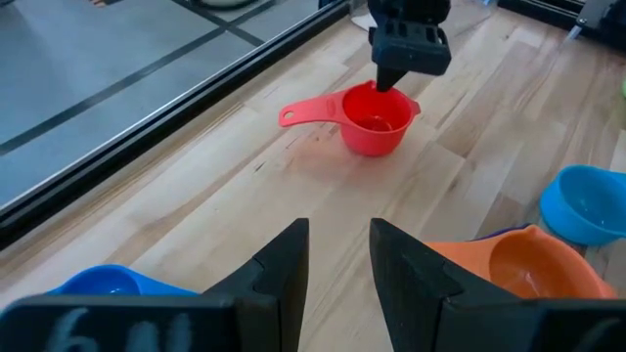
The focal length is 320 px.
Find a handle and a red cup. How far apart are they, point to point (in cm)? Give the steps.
Handle: at (320, 109), depth: about 32.3 cm
Red cup: at (375, 113), depth: about 36.1 cm
Gap across the image: about 6.3 cm
Depth gap = 36.1 - 32.3 = 3.8 cm
Total distance = sqrt(gap across the image^2 + depth gap^2) = sqrt(6.3^2 + 3.8^2) = 7.4 cm
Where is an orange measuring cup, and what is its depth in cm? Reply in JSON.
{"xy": [520, 259], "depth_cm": 24.9}
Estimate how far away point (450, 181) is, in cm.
33.2
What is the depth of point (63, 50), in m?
1.821
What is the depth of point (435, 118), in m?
0.385
